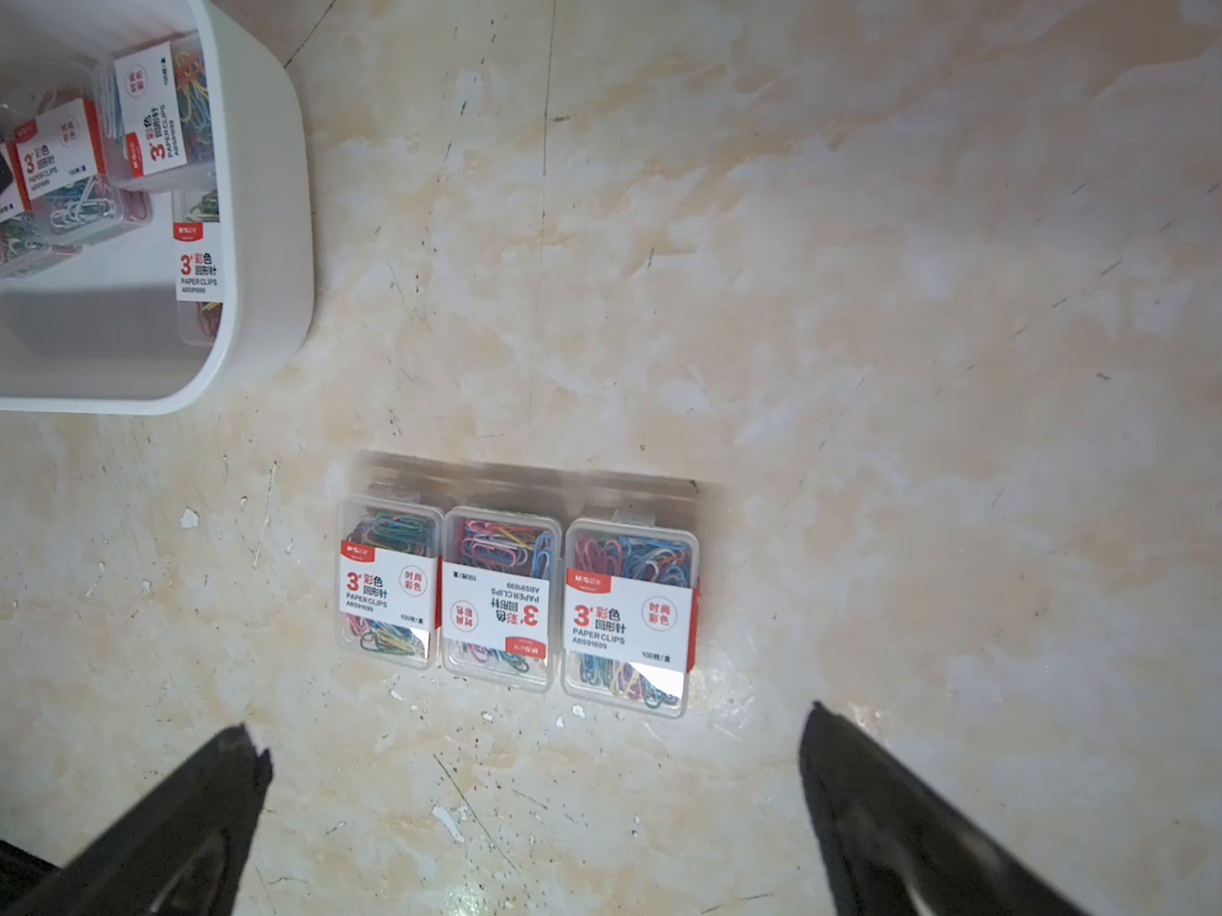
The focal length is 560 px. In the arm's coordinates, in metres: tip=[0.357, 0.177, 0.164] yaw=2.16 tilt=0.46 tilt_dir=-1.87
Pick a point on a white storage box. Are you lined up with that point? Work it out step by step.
White storage box: pixel (66, 337)
Spot straight below the gripper: (636, 537)
Offset right in the image: about -0.322 m
Offset up in the image: about 0.076 m
Image right, in the arm's axes = (cos(yaw), sin(yaw)) = (cos(2.16), sin(2.16)) = (-0.556, 0.831)
Image up, in the arm's axes = (-sin(yaw), cos(yaw)) = (-0.831, -0.556)
Move = offset right * image right + offset up * image up = -0.322 * (-0.556, 0.831) + 0.076 * (-0.831, -0.556) = (0.116, -0.310) m
New position = tip + move = (0.357, 0.177) + (0.116, -0.310) = (0.473, -0.133) m
Distance to move = sqrt(0.116^2 + (-0.310)^2) = 0.331 m
Lined up (within 0.02 m)? 0.331 >= 0.02, so no
